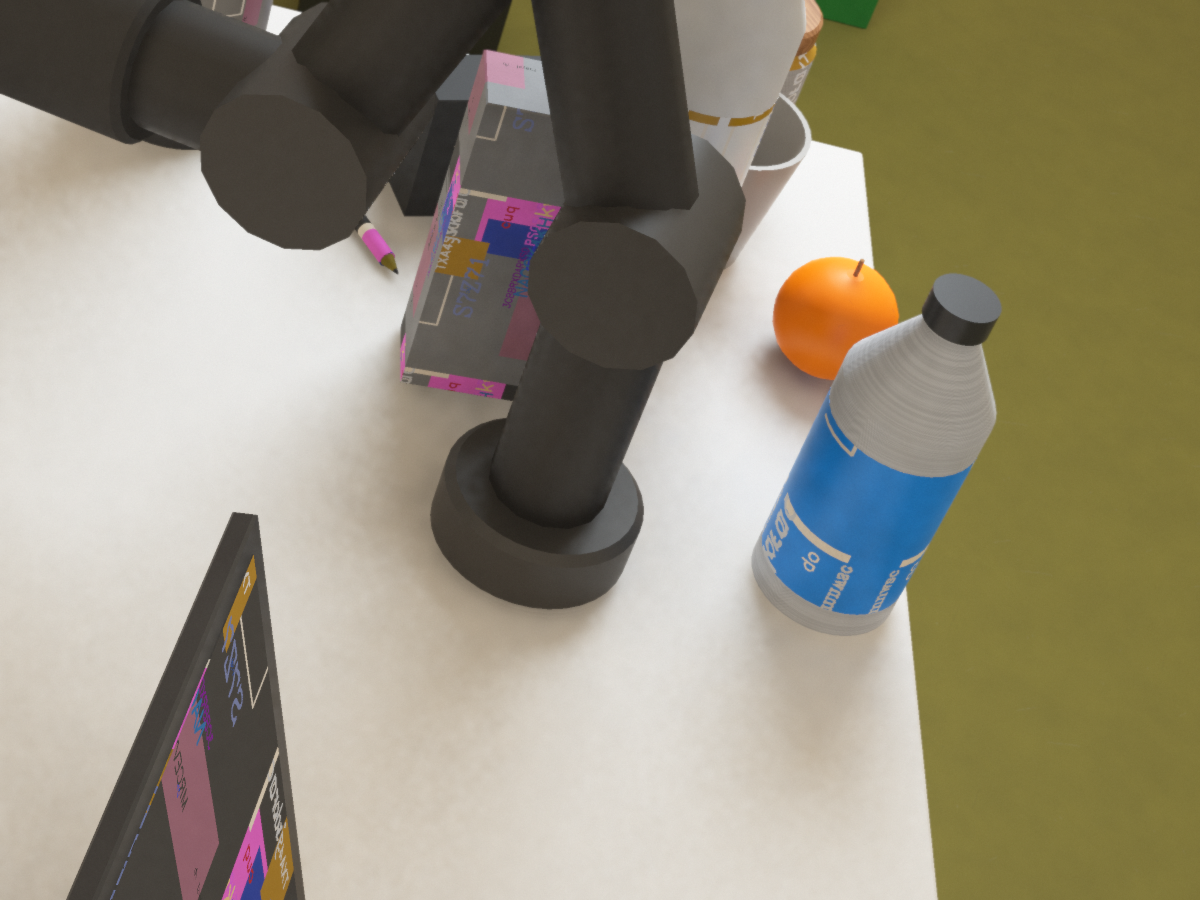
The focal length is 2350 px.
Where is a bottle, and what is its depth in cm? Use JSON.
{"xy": [881, 464], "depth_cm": 98.8}
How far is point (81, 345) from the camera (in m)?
1.054
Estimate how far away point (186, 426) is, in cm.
103.7
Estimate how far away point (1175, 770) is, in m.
2.335
